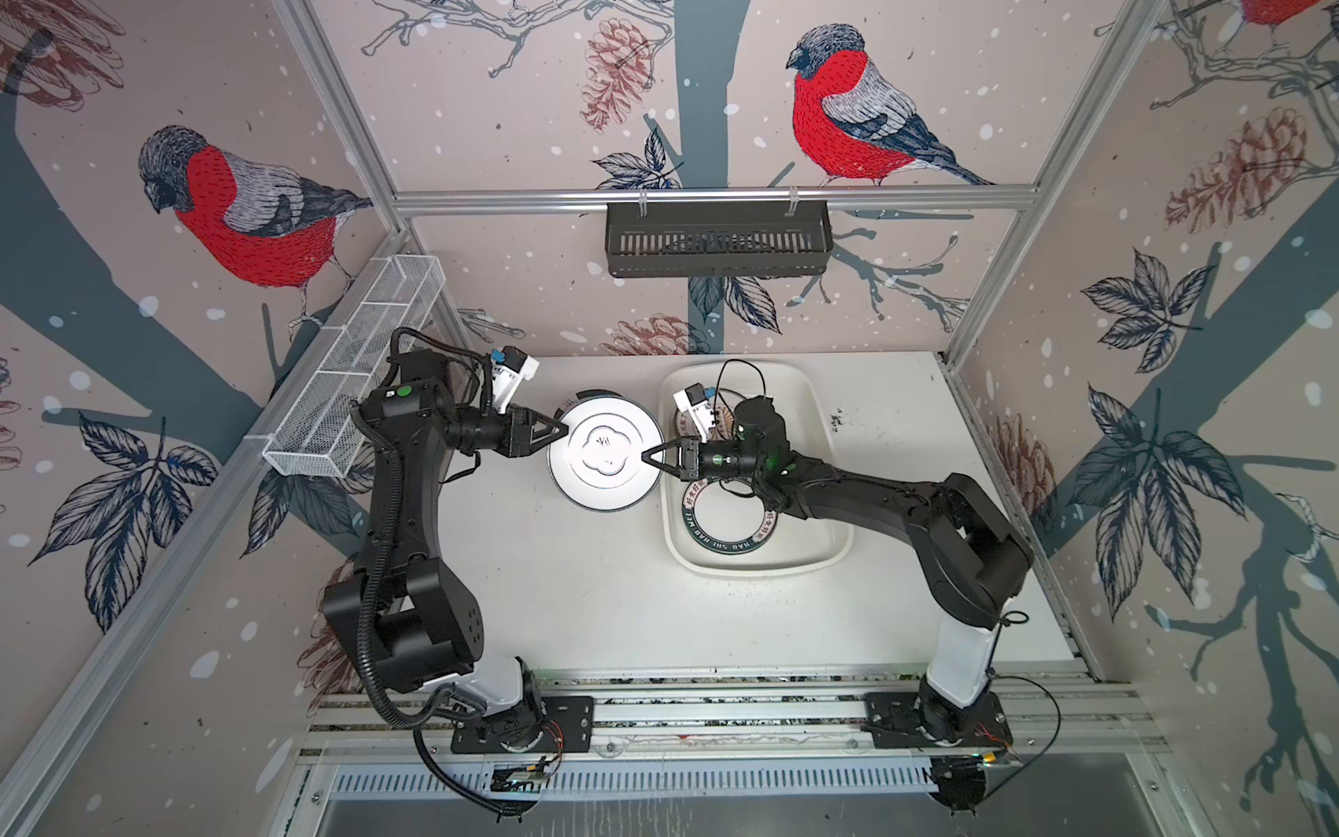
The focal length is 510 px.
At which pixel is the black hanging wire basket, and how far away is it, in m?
(642, 243), 0.955 m
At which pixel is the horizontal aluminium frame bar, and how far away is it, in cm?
(409, 201), 94.1 cm
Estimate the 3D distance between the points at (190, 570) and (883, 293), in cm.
122.6
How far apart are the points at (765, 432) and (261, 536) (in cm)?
68.7
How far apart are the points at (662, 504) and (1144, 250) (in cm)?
82.1
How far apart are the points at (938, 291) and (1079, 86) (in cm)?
41.9
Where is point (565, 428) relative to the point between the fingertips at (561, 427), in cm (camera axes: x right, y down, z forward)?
1.1, 0.1, -1.8
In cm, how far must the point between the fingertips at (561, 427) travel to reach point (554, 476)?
7.5
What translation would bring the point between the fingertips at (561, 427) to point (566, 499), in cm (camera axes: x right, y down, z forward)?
0.9, 11.0, -0.2
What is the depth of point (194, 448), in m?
0.597
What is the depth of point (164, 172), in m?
0.564
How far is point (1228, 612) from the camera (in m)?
0.623
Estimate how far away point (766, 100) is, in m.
0.854
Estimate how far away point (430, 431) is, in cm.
54.3
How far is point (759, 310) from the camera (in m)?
1.189
